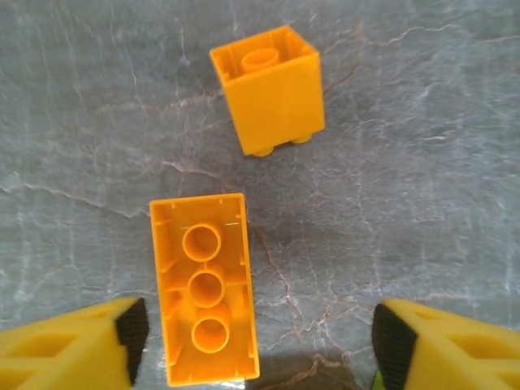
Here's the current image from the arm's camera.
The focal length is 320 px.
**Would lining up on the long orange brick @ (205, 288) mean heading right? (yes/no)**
no

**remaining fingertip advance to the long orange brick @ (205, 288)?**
About 0.018 metres, forward only.

